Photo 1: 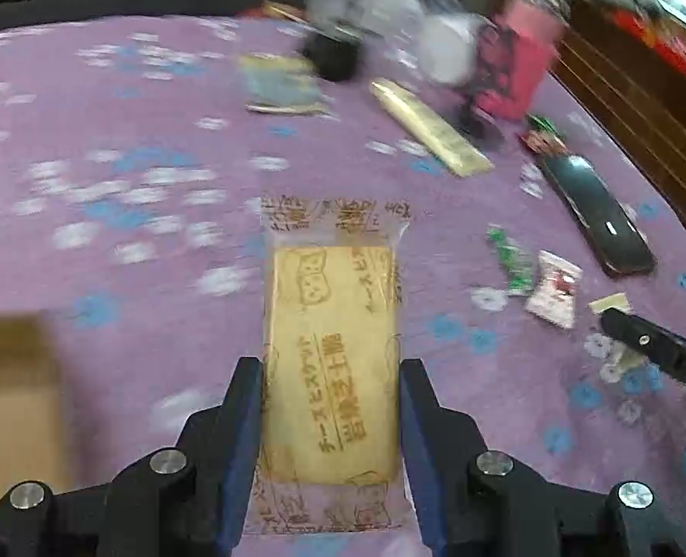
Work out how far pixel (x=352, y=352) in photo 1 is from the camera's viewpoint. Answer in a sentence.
Along the camera's viewing axis, pixel (x=352, y=352) in photo 1 is 4.7 inches out.
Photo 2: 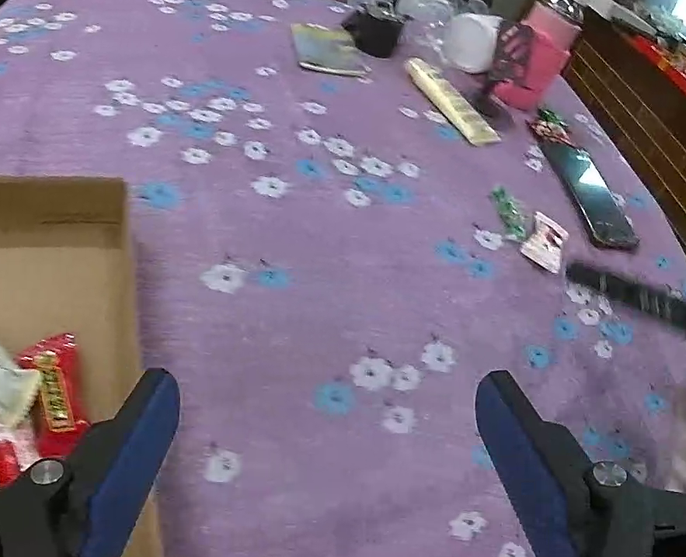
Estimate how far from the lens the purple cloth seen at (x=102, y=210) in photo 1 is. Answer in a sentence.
Along the camera's viewing axis, the purple cloth seen at (x=102, y=210) in photo 1 is 12.2 inches out.
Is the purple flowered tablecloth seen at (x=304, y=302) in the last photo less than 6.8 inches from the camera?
No
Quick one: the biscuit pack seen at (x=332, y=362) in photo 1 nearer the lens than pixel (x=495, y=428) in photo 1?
Yes
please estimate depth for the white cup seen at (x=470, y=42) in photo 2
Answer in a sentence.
The range from the camera to the white cup seen at (x=470, y=42) in photo 2 is 21.8 inches.
